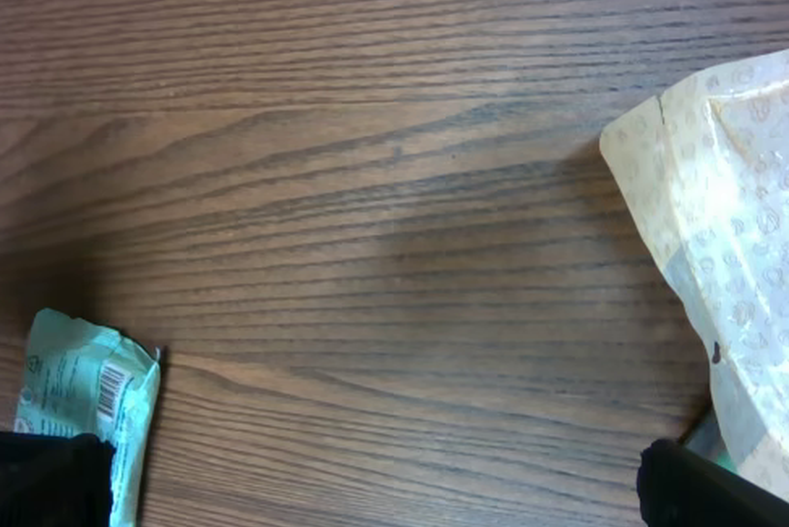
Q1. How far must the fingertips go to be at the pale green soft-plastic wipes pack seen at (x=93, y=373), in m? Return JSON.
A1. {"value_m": 0.225}

